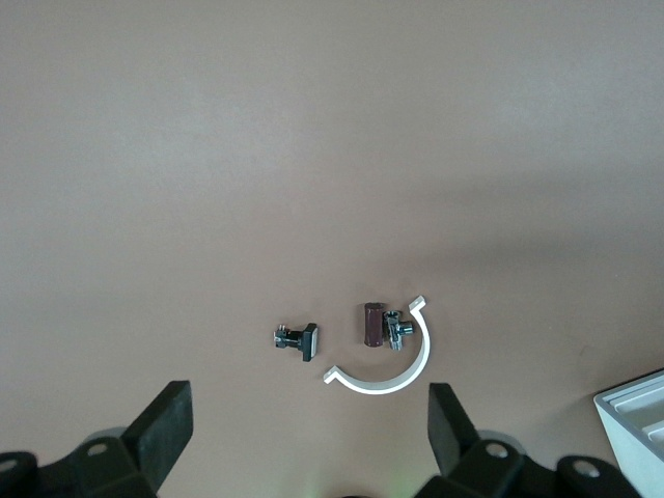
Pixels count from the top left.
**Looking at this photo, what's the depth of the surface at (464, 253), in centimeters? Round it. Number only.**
59

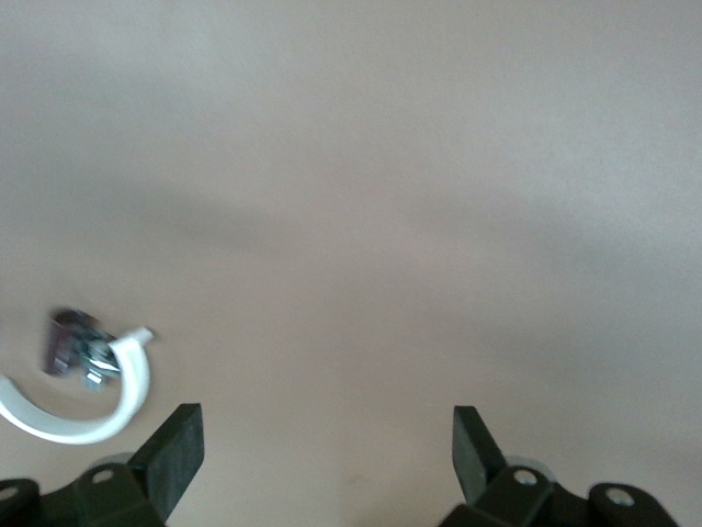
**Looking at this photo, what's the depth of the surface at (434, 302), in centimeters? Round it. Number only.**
40

